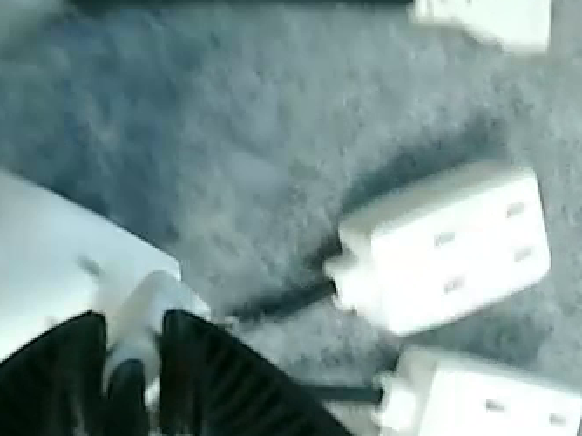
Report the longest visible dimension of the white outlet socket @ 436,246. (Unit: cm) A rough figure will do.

approximately 6 centimetres

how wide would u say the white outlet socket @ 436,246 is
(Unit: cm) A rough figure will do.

approximately 4 centimetres

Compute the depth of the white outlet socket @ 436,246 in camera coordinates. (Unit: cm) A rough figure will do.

approximately 19 centimetres

